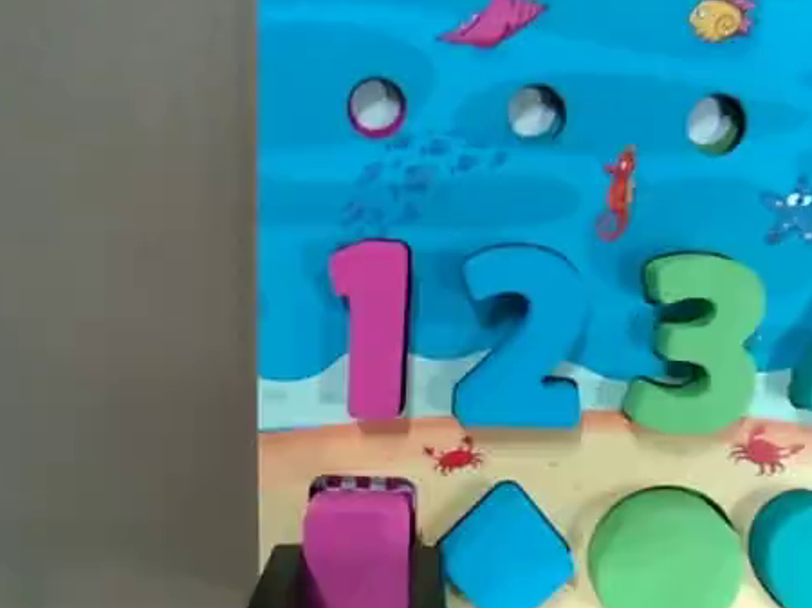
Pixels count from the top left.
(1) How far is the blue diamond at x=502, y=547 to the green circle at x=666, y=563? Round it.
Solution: 4 centimetres
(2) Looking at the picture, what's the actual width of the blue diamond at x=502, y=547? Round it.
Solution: 3 centimetres
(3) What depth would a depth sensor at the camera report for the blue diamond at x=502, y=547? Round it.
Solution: 15 centimetres
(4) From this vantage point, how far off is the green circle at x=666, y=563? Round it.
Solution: 15 centimetres
